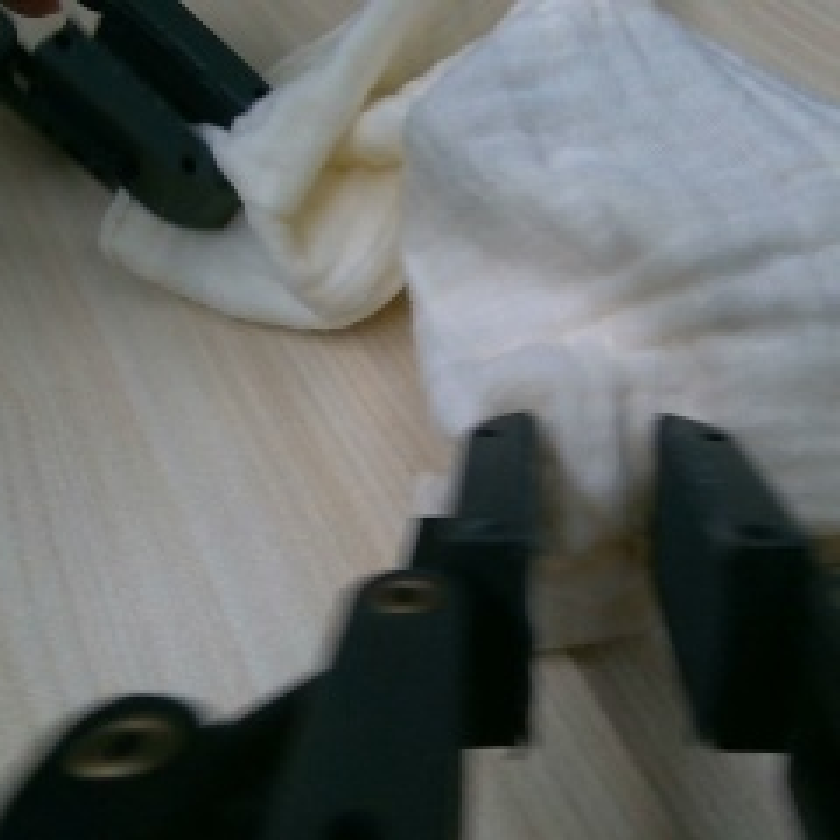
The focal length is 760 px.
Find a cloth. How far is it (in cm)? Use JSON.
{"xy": [691, 246], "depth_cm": 9.8}
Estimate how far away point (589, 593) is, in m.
0.10
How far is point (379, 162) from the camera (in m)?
0.15
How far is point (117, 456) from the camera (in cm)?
15.0
